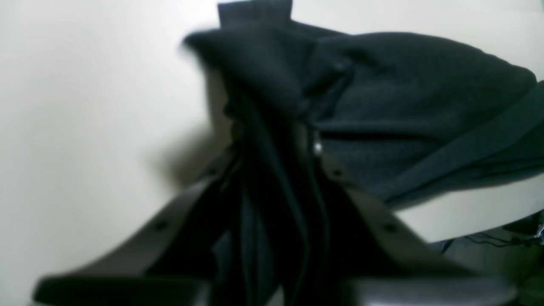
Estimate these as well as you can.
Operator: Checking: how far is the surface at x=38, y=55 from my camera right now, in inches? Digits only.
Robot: 3.1
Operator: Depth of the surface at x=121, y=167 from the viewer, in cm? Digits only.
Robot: 9.0
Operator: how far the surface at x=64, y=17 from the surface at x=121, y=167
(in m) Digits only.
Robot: 0.057
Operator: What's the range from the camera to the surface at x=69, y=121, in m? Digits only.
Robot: 0.082
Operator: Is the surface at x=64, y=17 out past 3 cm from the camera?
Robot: yes
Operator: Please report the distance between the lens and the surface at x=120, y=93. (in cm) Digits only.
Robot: 9.0
